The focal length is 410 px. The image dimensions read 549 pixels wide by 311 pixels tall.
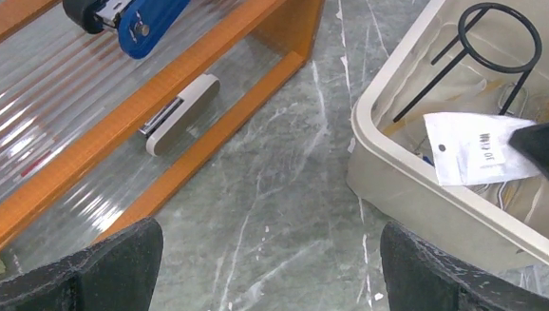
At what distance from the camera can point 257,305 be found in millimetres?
381

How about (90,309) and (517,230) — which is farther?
(517,230)

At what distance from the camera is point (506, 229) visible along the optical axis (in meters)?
0.280

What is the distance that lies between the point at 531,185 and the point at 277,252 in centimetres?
27.8

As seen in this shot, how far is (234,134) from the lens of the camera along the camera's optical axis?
45.8 cm

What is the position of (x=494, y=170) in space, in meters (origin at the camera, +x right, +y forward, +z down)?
(0.163, 0.298, 0.011)

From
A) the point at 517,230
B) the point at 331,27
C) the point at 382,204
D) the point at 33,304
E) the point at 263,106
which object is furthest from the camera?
the point at 331,27

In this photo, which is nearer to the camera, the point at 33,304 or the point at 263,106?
the point at 33,304

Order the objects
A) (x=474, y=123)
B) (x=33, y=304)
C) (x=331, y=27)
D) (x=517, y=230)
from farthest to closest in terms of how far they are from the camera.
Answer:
(x=331, y=27) → (x=474, y=123) → (x=517, y=230) → (x=33, y=304)

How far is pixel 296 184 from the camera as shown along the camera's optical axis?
0.438 meters

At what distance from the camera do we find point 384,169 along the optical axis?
33.8cm

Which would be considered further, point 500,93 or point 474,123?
point 500,93

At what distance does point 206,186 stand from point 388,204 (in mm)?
185

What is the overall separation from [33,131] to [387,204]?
35.9 cm

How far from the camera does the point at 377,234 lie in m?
0.421

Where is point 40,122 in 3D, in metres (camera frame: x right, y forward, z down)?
(-0.233, 0.416, -0.033)

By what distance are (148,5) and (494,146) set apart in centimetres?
27.1

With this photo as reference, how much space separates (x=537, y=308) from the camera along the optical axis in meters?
0.070

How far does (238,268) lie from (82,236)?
0.504ft

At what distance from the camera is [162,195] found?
1.306 ft

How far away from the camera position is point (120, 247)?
0.371 feet

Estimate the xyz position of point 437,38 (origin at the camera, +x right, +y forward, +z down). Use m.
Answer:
(0.203, 0.511, -0.145)

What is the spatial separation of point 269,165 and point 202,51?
170 millimetres
